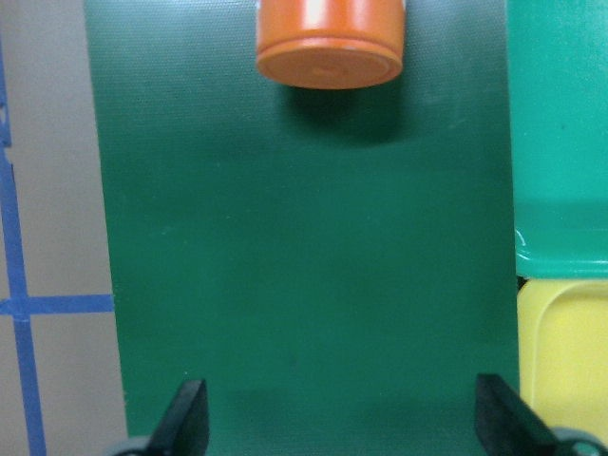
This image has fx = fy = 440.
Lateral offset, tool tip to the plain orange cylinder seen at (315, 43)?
Left: 0.9 centimetres.

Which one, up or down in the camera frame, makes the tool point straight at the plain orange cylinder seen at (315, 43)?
Up.

